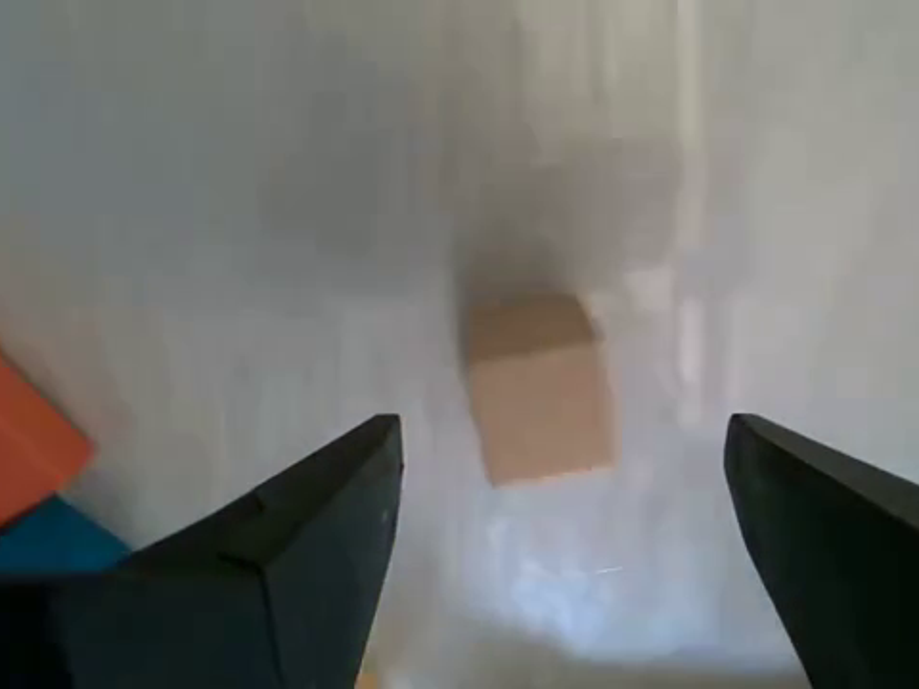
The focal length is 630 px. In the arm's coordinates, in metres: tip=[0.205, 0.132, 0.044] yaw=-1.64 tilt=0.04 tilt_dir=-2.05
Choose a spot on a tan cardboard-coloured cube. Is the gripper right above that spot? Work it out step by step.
Tan cardboard-coloured cube: pixel (535, 364)
Spot straight below the gripper: (543, 400)
Error right in the image ≈ -0.003 m
Error up in the image ≈ 0.008 m
Image right, in the arm's axes = (cos(yaw), sin(yaw)) = (cos(-1.64), sin(-1.64)) = (-0.069, -0.998)
Image up, in the arm's axes = (-sin(yaw), cos(yaw)) = (0.998, -0.069)
Move = error right × image right + error up × image up = -0.003 × (-0.069, -0.998) + 0.008 × (0.998, -0.069) = (0.008, 0.002) m
New position = tip + move = (0.205, 0.132) + (0.008, 0.002) = (0.213, 0.134) m
Distance to move = √(0.008² + 0.002²) = 0.008 m
Lined up (within 0.02 m)? 0.008 < 0.02, so yes
